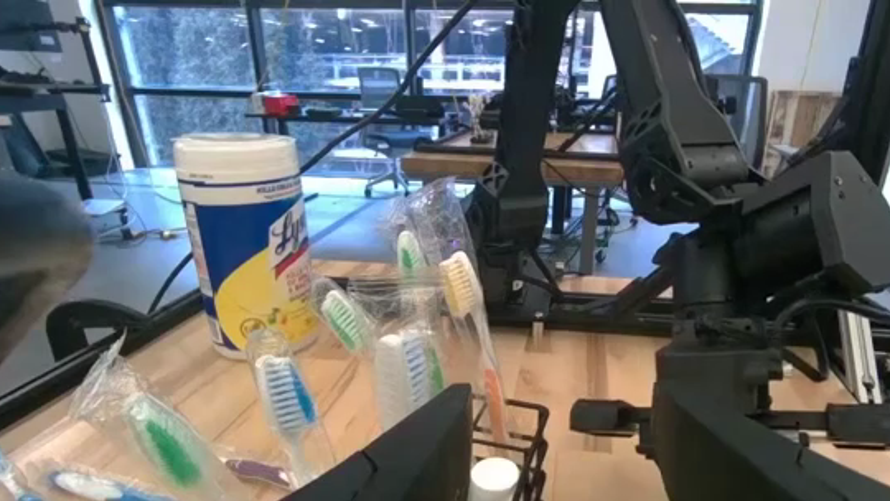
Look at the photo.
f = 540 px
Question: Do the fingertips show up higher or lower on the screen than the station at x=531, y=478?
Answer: higher

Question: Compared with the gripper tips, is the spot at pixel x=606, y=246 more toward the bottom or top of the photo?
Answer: top

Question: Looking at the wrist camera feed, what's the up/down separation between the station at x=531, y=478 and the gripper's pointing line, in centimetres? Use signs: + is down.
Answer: 12.5

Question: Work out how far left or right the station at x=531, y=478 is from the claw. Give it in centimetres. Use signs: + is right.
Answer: -0.4

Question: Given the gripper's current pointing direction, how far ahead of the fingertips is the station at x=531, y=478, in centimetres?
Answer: 13.2

